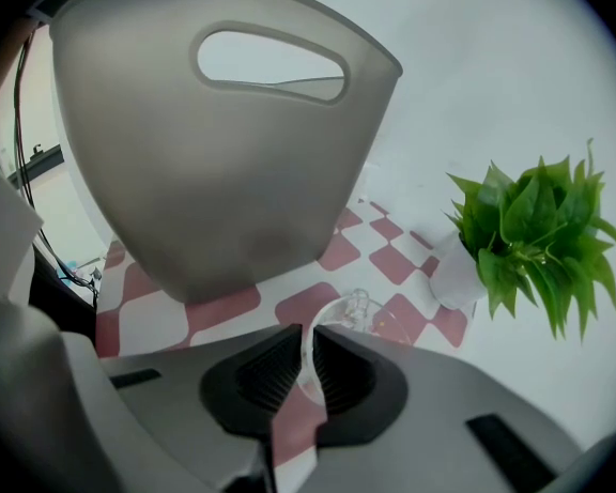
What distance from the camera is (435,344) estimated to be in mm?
176

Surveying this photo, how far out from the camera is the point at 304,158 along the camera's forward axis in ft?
0.340

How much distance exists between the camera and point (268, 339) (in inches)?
3.04

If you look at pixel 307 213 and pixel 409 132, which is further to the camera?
pixel 409 132

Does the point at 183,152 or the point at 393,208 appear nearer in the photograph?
the point at 183,152

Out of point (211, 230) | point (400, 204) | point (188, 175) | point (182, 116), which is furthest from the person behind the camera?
point (400, 204)

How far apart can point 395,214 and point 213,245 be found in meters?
0.449

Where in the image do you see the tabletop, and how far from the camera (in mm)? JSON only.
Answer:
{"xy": [227, 308], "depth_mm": 170}

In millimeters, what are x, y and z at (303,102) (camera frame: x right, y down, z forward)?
(-3, -82, 73)

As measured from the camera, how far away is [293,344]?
9.4cm

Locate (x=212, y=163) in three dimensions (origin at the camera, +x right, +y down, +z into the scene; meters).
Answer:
(-0.051, -0.044, 0.073)

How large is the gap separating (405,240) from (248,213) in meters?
0.364

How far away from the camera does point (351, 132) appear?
0.347 ft

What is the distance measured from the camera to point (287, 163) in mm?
99

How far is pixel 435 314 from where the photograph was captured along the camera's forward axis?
0.697 ft

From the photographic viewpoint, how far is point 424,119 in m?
0.261

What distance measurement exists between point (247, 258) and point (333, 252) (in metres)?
0.157

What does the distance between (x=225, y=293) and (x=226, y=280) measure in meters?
0.029

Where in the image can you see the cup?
[341, 314]
